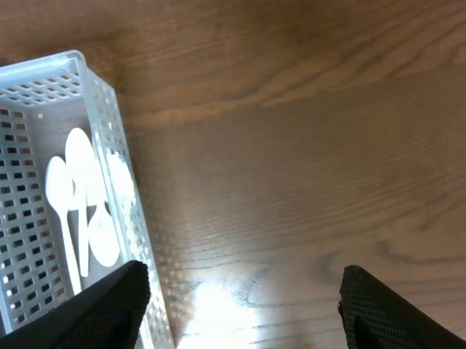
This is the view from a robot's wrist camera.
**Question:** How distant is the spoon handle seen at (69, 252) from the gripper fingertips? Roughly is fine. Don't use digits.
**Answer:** Three hundred thirty-three millimetres

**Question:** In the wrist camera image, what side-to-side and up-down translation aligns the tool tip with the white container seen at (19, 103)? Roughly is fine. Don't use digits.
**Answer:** Two hundred forty-one millimetres left, zero millimetres up

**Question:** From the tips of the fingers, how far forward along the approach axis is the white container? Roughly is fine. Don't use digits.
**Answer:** Two hundred sixty-two millimetres

